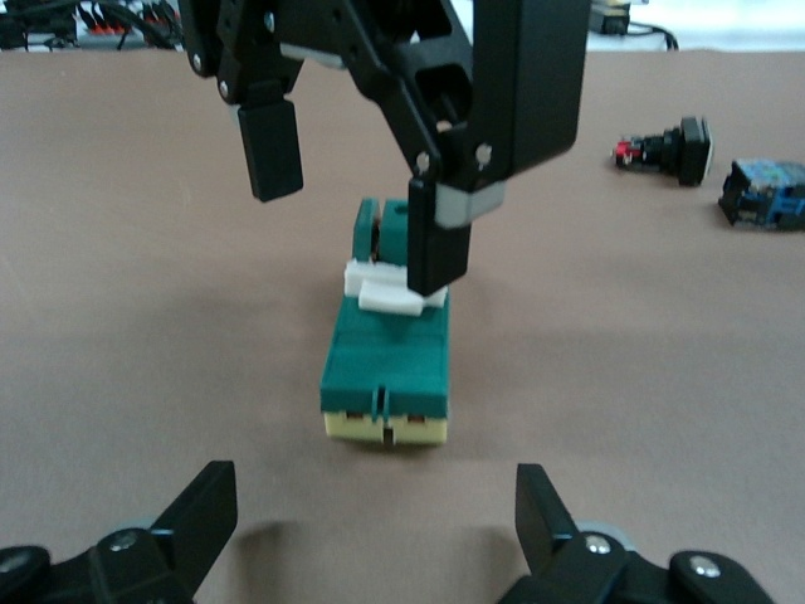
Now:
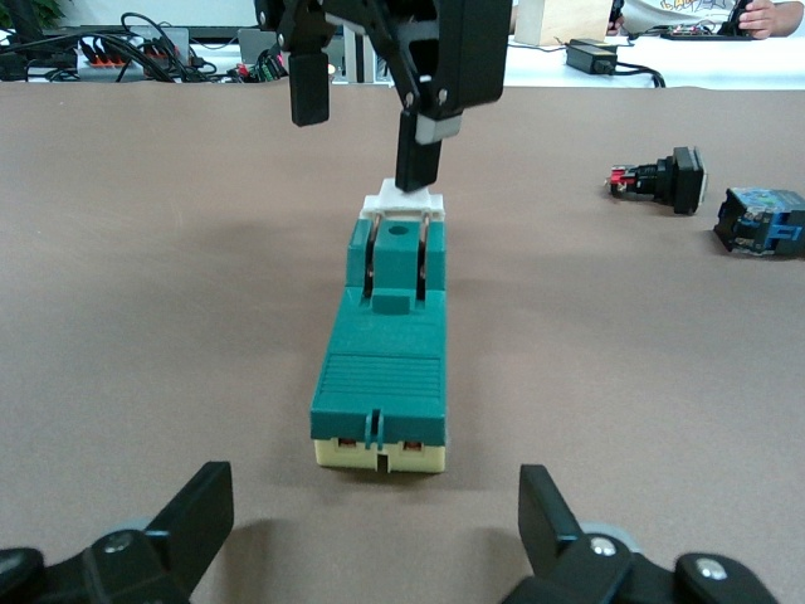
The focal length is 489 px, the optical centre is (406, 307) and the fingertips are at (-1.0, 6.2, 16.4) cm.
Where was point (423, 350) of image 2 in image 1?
[426, 328]
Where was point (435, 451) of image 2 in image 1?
[438, 423]
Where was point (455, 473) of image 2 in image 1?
[456, 444]
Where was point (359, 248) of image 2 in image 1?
[364, 228]
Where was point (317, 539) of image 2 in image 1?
[326, 510]
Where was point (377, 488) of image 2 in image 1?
[383, 458]
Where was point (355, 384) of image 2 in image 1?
[362, 361]
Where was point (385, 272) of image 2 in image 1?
[390, 251]
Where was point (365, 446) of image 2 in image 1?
[371, 419]
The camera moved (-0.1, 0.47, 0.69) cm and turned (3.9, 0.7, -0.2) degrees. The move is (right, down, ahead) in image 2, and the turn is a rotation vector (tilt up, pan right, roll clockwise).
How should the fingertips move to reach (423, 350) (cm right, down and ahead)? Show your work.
In image 1: (426, 328)
Lens distortion: small, but the shift is too small to rely on once the turn is undone
Depth by eye ≈ 17.4 cm
Right of the camera = (x - centre x) * depth / focal length = (423 - 406) * 17.4 / 489 = 0.6 cm
Down from the camera = (y - centre y) * depth / focal length = (350 - 307) * 17.4 / 489 = 1.5 cm
Offset = (right, down, depth) - fingertips = (0.6, 1.5, 17.4) - (-1.0, 6.2, 16.4) = (1.6, -4.7, 1.0) cm
Would closing now pinch that exact spot? no
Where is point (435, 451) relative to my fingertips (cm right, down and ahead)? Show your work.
In image 1: (438, 423)
Lens distortion: small
With the camera's turn undone = (438, 423) rotated by (-3.9, -0.7, 0.2) degrees = (432, 459)
Shift in y = 459 - 451 = 8 px, too small to triangulate
Depth by eye ≈ 15.9 cm
Right of the camera = (x - centre x) * depth / focal length = (435 - 406) * 15.9 / 489 = 0.9 cm
Down from the camera = (y - centre y) * depth / focal length = (451 - 307) * 15.9 / 489 = 4.7 cm
Offset = (right, down, depth) - fingertips = (0.9, 4.7, 15.9) - (-1.0, 6.2, 16.4) = (1.9, -1.5, -0.5) cm
Would closing now pinch that exact spot? maybe
